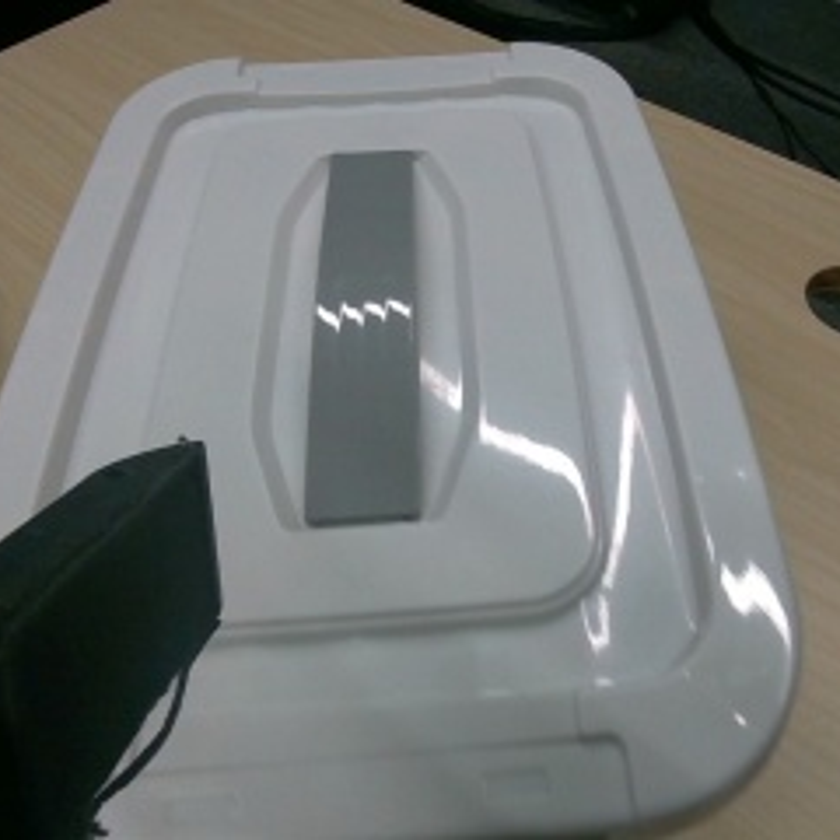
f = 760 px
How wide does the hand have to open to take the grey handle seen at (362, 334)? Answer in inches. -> 1.1 inches
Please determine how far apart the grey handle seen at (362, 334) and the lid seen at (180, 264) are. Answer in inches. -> 2.5 inches
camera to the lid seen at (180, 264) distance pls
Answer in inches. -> 8.4 inches
